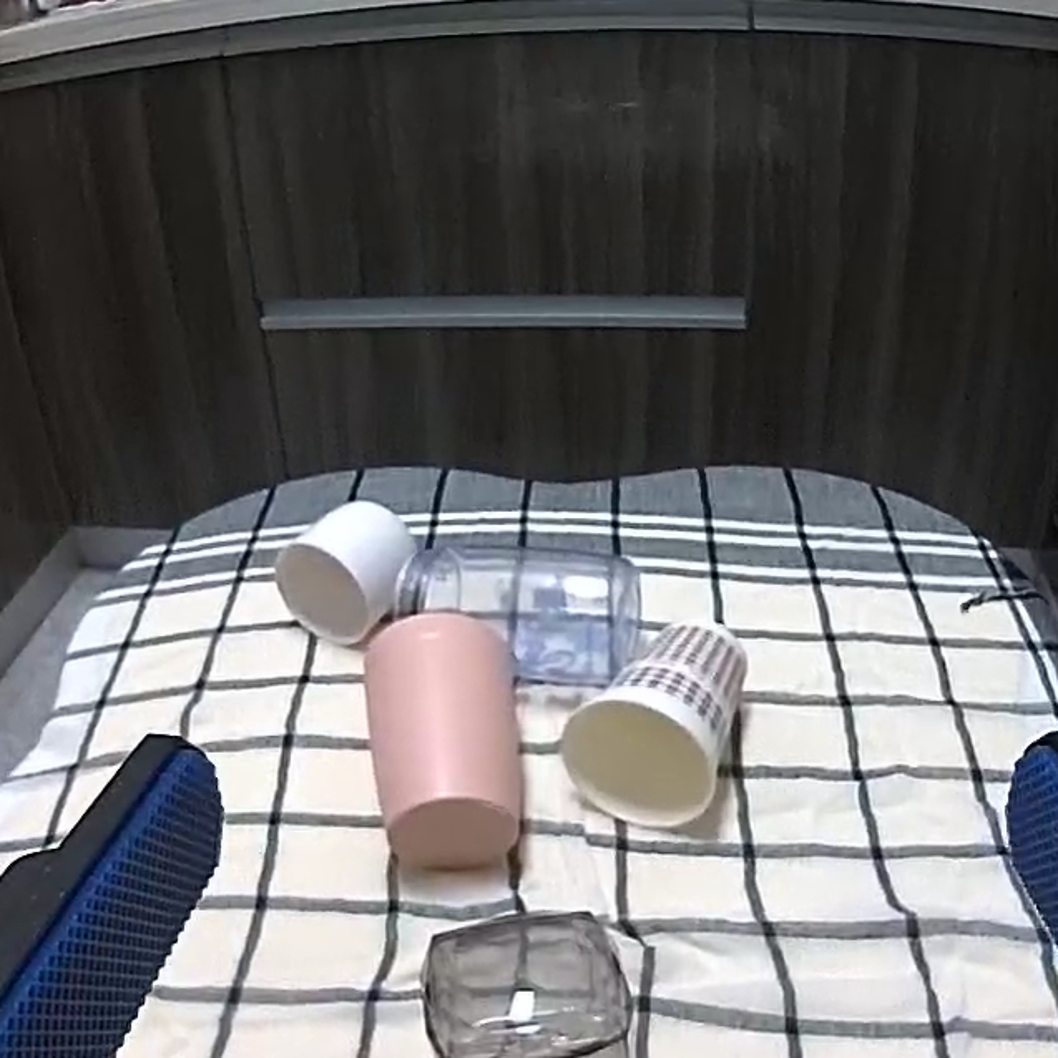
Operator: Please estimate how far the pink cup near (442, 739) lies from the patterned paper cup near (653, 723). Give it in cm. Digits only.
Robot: 9.4
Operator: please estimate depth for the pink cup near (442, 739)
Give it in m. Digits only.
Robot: 0.437
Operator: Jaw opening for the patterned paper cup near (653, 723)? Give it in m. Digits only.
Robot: 0.067
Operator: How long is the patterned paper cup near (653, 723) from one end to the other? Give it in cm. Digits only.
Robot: 10.0
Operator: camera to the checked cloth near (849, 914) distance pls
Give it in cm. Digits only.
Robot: 41.0
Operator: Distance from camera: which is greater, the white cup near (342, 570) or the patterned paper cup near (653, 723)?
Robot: white cup
